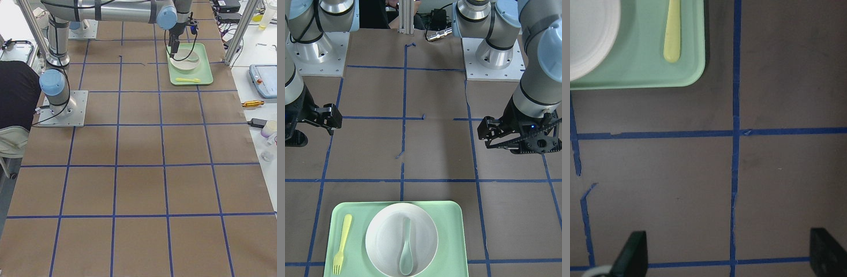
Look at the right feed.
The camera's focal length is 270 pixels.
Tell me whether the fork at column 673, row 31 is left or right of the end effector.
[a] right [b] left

b

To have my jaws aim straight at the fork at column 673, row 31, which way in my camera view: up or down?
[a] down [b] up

b

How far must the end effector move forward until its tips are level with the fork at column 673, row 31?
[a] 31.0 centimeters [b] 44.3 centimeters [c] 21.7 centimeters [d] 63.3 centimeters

c

